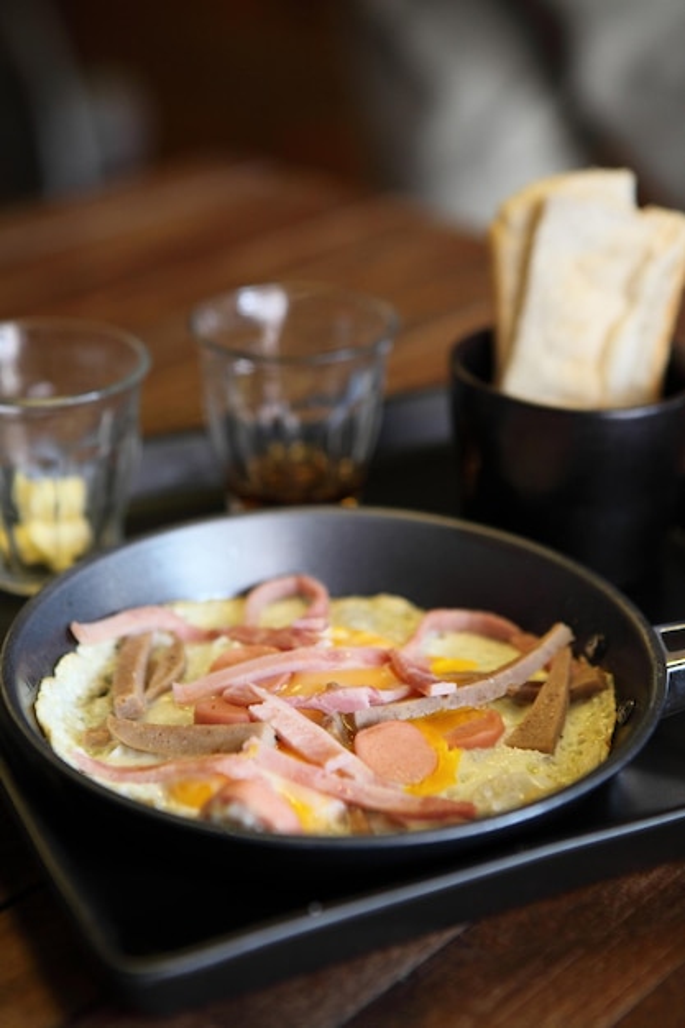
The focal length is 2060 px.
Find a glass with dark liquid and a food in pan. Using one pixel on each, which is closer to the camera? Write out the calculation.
Glass with dark liquid: at (293, 390), depth ≈ 74.7 cm
Food in pan: at (327, 708), depth ≈ 58.2 cm
Comparison: 58.2 < 74.7
Closer: food in pan
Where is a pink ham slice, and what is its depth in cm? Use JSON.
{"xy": [363, 790], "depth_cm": 55.1}
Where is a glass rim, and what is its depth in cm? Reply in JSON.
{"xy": [298, 293], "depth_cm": 78.7}
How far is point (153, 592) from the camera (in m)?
0.655
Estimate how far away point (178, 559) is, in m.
0.661
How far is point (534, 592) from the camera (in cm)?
65.0
